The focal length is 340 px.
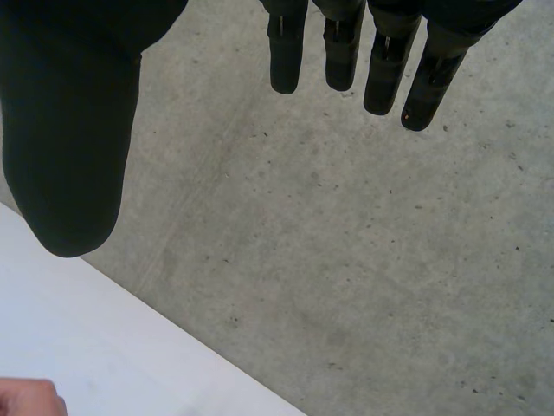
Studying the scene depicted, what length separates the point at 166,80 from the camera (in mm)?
719

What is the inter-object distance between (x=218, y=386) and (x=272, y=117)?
50.7 centimetres

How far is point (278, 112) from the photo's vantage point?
0.68m

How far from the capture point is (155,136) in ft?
2.36

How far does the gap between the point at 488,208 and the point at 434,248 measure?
11.7 cm

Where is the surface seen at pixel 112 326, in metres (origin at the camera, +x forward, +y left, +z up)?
(0.585, 0.278, -0.209)

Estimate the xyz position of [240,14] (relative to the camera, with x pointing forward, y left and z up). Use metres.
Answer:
(0.696, 0.069, 0.392)

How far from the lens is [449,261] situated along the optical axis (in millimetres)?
614

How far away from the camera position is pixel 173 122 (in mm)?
713

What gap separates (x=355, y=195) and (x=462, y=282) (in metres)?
0.25

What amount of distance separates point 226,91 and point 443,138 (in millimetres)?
429

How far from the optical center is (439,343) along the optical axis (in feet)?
2.01

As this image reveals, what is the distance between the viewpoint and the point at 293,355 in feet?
2.15

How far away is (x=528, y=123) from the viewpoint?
59.8 centimetres

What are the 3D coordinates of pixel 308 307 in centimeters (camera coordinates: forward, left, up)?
(65.3, -6.6, -19.5)

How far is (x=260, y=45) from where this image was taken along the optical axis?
687 mm

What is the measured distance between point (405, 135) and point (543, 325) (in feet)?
1.33

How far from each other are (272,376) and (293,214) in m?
0.32
